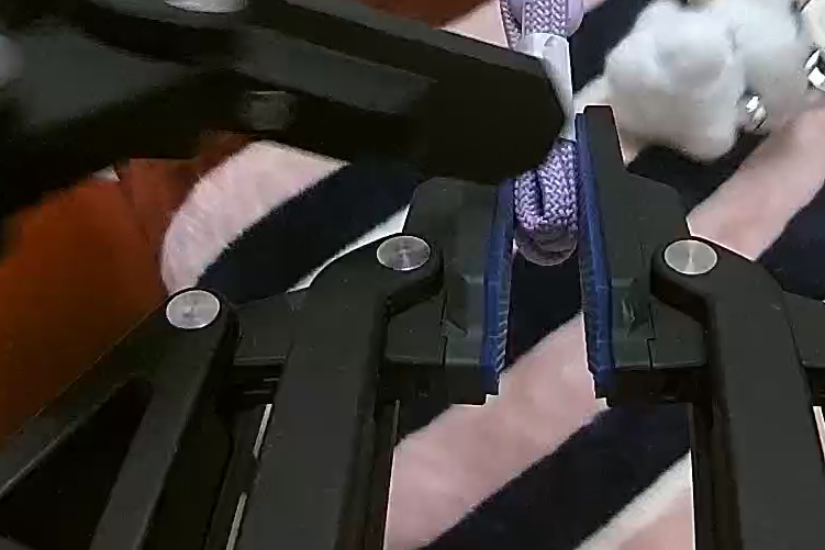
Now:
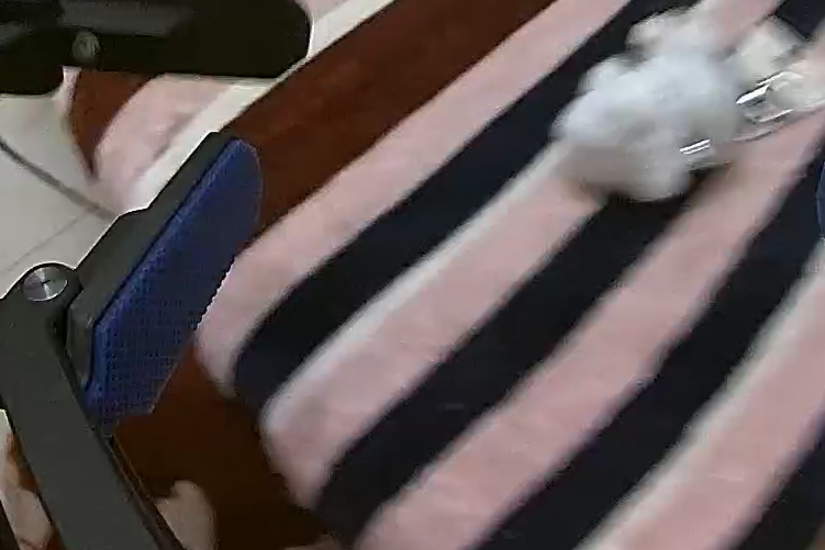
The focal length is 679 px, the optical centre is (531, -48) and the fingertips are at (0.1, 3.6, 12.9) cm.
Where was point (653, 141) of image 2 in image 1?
[714, 89]
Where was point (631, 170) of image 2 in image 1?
[681, 120]
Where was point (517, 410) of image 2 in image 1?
[520, 377]
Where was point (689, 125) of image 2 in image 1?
[747, 79]
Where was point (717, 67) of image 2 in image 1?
[791, 20]
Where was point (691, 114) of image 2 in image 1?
[753, 67]
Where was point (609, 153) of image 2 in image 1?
[660, 97]
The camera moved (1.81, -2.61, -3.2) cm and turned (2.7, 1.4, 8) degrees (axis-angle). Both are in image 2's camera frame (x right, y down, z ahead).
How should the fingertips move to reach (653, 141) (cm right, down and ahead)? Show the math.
Same point in image 1: (714, 89)
Lens distortion: small
Corrected for the turn = (714, 89) rotated by (-2.7, -1.4, -8) degrees = (718, 96)
Parallax in x = 718 - 653 = 65 px
Pixels from centre = 718 - 531 = 187 px
Depth = (focal length * move right - pixels from centre * move ahead) / parallax = (679 * 1.81 - 187 * (-3.2)) / 65 = (1228.99 - (-598.4)) / 65 = 1827.39 / 65 = 28.1 cm
Right of the camera ~ 5.3 cm
Down from the camera ~ 8.1 cm
Offset = (right, down, depth) - fingertips = (5.3, 8.1, 28.1) - (0.1, 3.6, 12.9) = (5.2, 4.5, 15.2) cm
Would closing now pinch that exact spot? no
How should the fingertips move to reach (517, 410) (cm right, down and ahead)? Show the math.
Same point in image 1: (520, 377)
Lens distortion: too large to triangulate
Depth ~ 22.5 cm
Right of the camera ~ -0.5 cm
Down from the camera ~ 18.2 cm
Offset = (right, down, depth) - fingertips = (-0.5, 18.2, 22.5) - (0.1, 3.6, 12.9) = (-0.6, 14.6, 9.6) cm
Would closing now pinch that exact spot? no
